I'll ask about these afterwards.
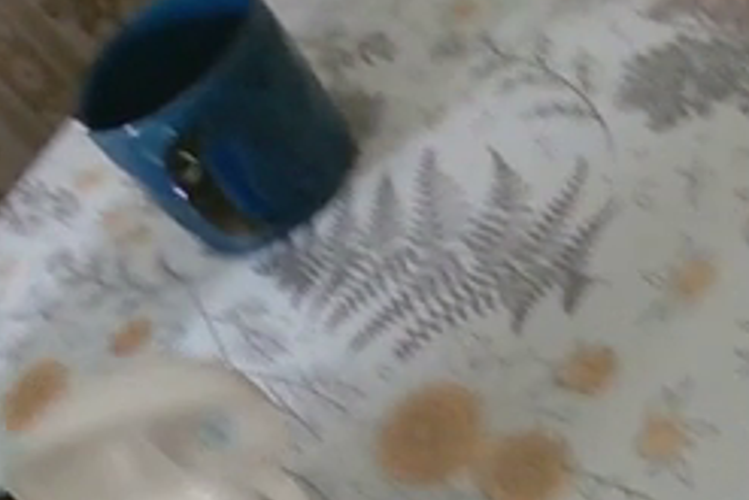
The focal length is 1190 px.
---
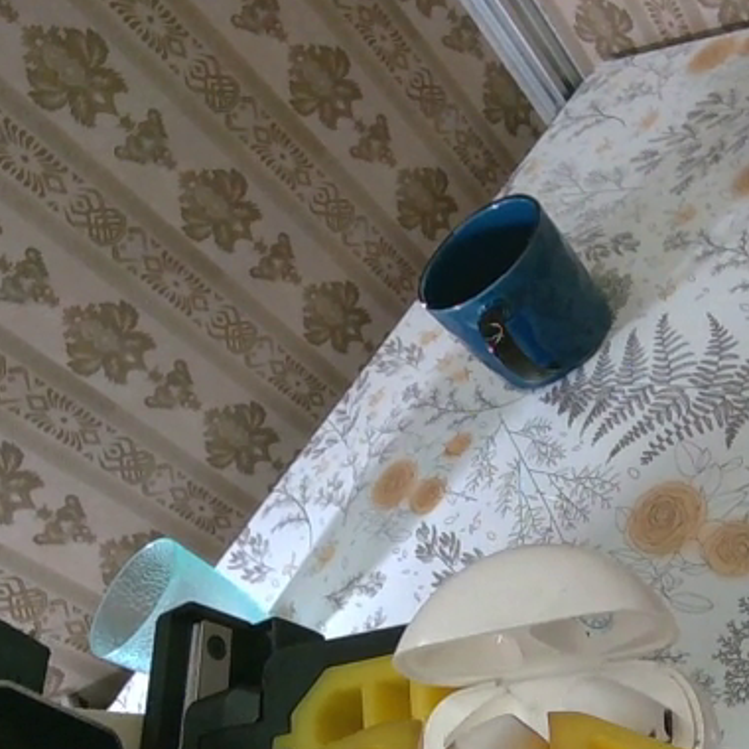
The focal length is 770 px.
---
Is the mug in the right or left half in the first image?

left

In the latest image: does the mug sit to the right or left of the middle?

right

